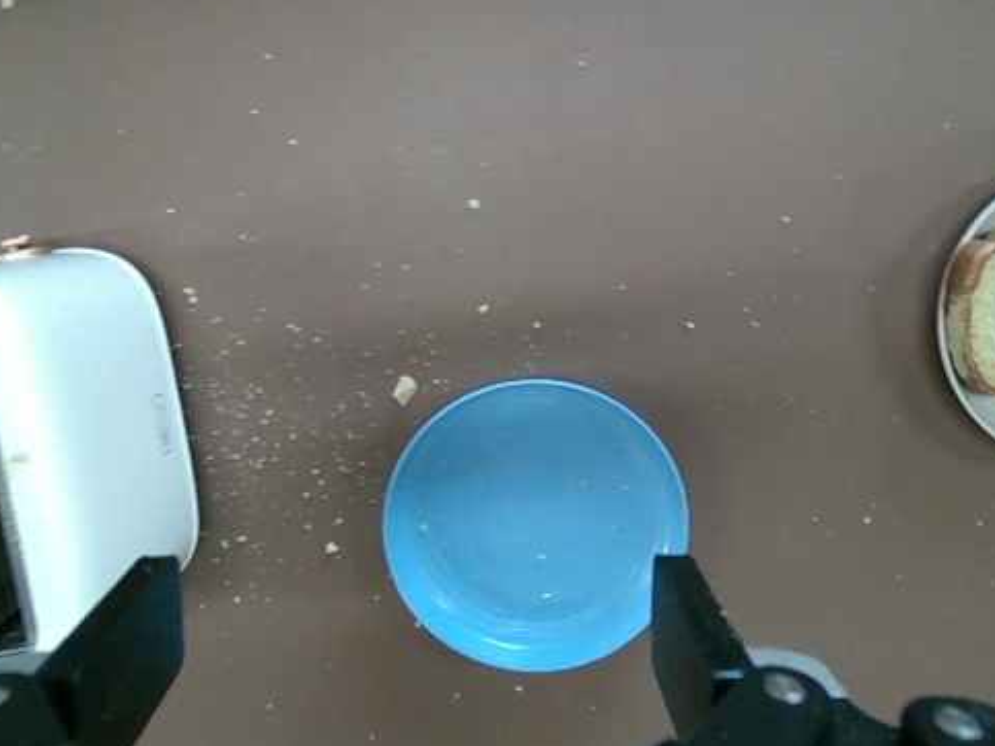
- L/R of the toaster w.r.t. gripper: Left.
- gripper tip distance to the blue plate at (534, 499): 38 centimetres.
- fingers to the toaster forward along the tool axis: 21 centimetres.
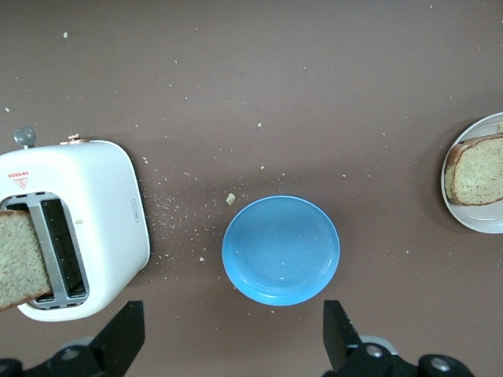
- L/R of the toaster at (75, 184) w.r.t. gripper: Left.
- gripper tip distance to the blue plate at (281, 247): 37 centimetres.
- fingers to the toaster forward along the tool axis: 20 centimetres.
